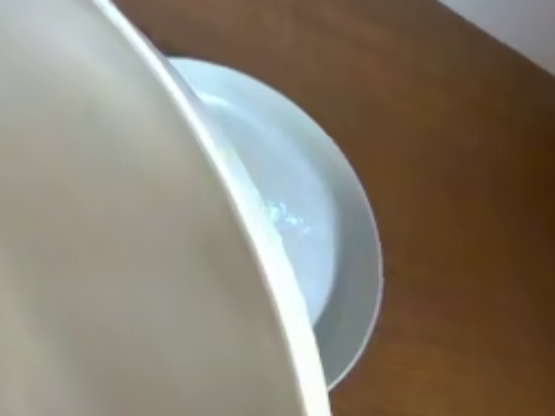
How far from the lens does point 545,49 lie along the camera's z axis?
28.50 inches

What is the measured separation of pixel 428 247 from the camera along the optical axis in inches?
19.96

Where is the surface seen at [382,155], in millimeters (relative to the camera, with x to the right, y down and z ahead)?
(76, -38, 515)

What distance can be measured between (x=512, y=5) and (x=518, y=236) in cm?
22.6

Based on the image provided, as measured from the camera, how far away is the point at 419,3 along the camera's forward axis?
2.105 feet

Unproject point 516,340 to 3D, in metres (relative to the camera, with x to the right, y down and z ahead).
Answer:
(0.184, 0.102, 0.533)

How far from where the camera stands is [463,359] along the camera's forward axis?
0.483m

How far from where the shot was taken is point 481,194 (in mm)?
581

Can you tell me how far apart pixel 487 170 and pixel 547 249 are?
0.092 metres

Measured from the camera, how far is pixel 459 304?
50.3 cm

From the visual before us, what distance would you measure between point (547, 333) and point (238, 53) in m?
0.331

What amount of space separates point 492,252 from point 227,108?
0.263 meters

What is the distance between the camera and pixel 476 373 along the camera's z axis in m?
0.486

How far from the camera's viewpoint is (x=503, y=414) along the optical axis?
1.598ft

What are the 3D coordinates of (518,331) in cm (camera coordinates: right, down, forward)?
(18.8, 9.6, 54.0)

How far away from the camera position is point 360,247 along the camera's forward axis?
41.3cm
